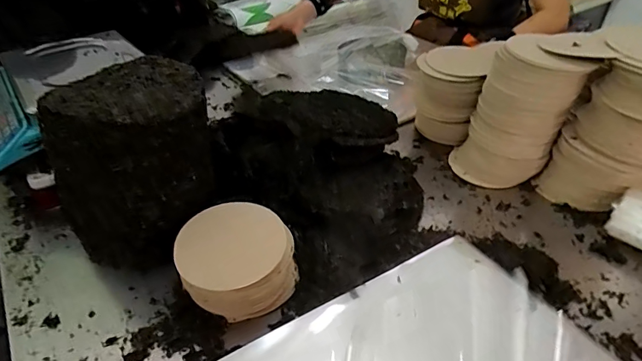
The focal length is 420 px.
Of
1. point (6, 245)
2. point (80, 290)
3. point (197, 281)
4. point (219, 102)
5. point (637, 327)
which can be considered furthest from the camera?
point (219, 102)

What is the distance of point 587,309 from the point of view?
563 millimetres

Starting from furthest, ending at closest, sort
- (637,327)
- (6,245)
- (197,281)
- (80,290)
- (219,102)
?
1. (219,102)
2. (6,245)
3. (80,290)
4. (637,327)
5. (197,281)

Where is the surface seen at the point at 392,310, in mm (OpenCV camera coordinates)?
(93, 169, 545)

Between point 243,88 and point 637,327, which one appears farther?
point 243,88

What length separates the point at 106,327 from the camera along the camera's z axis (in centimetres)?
54.5

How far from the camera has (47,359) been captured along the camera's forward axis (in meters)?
0.512

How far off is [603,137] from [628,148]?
3.9 cm

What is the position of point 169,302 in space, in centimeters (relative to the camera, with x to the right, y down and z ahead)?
(-20.7, 16.7, 57.4)

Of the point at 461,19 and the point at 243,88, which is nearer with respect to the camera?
the point at 243,88

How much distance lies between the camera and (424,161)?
32.96 inches

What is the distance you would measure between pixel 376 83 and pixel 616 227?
606mm

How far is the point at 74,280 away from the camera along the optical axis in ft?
2.005

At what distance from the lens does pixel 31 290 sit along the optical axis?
0.593m

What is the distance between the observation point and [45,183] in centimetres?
69.8

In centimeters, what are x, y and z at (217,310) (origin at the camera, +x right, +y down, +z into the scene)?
(-13.3, 16.8, 54.1)

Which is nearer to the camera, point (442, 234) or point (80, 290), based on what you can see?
point (80, 290)

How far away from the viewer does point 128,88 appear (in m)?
0.570

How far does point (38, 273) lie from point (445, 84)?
74.0cm

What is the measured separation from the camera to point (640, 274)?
2.001ft

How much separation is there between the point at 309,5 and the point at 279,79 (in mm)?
257

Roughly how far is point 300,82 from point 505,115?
1.659 feet

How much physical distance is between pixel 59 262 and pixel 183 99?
1.054ft
